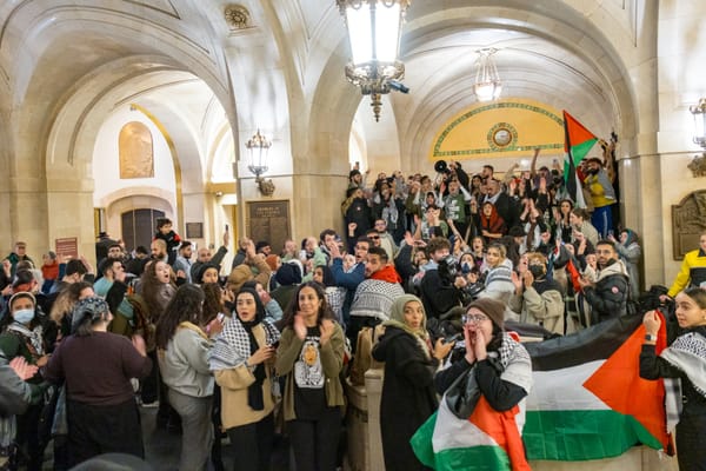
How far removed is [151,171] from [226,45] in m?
11.0

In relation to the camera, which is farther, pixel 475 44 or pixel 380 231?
pixel 475 44

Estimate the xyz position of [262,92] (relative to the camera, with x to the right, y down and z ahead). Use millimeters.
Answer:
(-1519, -2413, 10320)

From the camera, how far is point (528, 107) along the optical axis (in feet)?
63.9

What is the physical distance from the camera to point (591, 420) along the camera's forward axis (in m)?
3.76

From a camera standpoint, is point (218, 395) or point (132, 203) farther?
point (132, 203)

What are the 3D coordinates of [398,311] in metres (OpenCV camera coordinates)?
(0.27, 0.46, 3.68)

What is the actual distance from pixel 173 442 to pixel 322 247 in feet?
10.5

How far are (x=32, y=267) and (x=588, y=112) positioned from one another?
15.8m

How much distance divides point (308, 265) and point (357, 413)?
10.7 ft

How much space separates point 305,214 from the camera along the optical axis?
10414 mm

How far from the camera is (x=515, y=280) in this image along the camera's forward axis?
5.29 meters

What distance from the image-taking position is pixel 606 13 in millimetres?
8609

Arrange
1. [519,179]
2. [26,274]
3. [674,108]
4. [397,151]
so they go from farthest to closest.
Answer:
[397,151] > [519,179] > [674,108] > [26,274]

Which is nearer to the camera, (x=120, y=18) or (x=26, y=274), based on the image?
(x=26, y=274)

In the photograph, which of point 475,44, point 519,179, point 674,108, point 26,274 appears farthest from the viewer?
point 475,44

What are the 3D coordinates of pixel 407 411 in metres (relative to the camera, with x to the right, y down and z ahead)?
(0.32, 1.04, 3.61)

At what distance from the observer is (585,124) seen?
18.6 meters

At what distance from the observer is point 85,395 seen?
392cm

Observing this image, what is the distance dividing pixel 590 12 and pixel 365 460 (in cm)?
722

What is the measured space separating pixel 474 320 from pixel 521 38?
13.1 meters

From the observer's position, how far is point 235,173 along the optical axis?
10.7 metres

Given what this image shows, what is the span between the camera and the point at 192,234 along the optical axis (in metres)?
19.3
